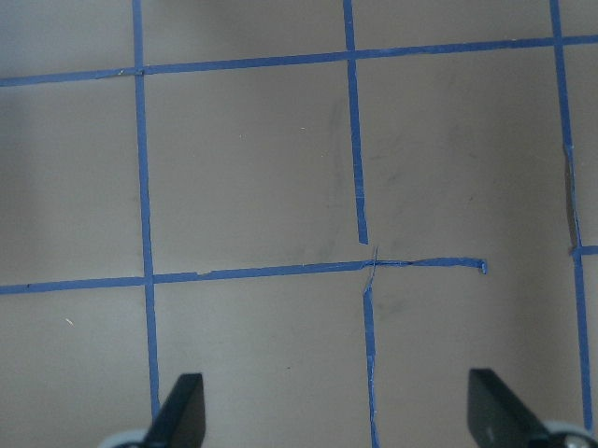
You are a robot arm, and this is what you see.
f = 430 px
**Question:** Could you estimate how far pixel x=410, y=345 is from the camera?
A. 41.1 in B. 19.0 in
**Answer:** B. 19.0 in

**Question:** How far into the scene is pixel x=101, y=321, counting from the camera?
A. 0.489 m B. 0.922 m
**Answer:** A. 0.489 m

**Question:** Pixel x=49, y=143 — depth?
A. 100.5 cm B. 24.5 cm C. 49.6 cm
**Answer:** C. 49.6 cm

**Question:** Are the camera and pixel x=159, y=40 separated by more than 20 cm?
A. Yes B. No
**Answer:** A. Yes

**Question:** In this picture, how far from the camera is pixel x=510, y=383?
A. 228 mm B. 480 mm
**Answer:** B. 480 mm

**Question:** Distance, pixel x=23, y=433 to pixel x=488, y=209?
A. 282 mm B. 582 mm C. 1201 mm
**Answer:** B. 582 mm

